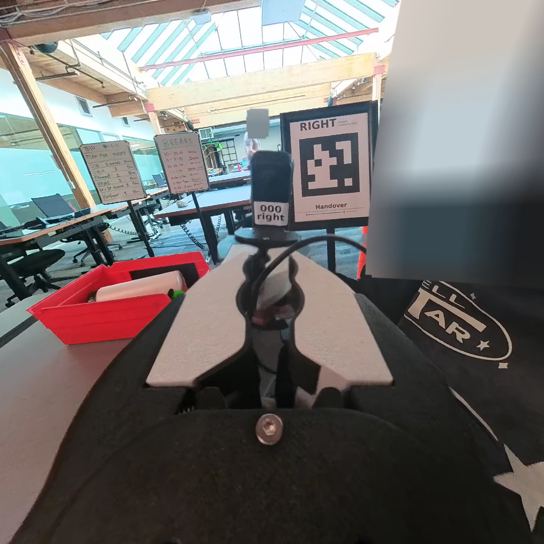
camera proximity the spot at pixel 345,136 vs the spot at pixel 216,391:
spot at pixel 216,391
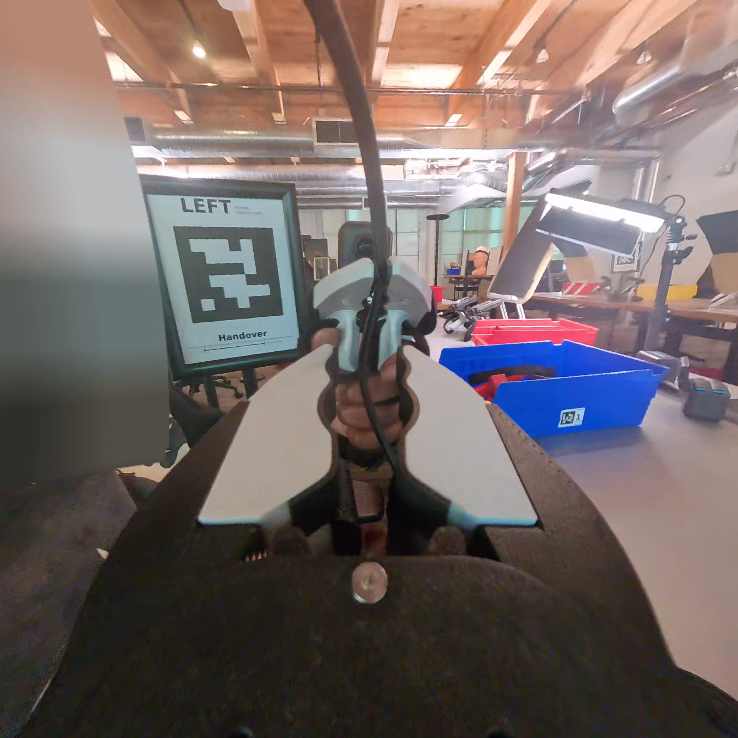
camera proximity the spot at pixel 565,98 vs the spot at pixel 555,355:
spot at pixel 555,355
